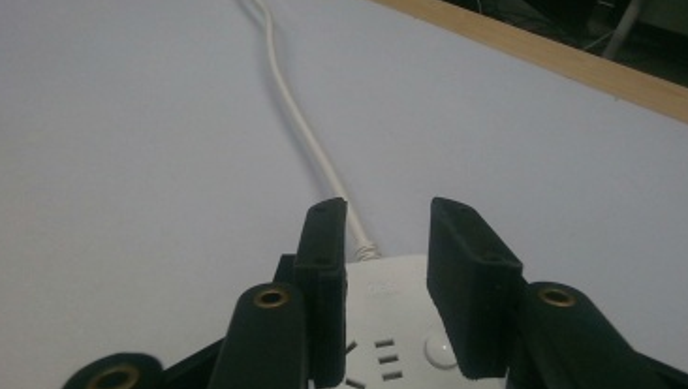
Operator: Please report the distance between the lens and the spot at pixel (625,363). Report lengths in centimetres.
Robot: Somewhere near 5.4 cm.
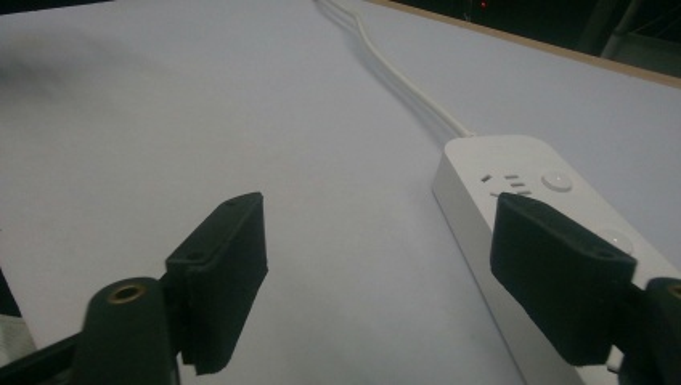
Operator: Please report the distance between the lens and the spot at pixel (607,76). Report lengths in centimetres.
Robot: Somewhere near 35.5 cm.
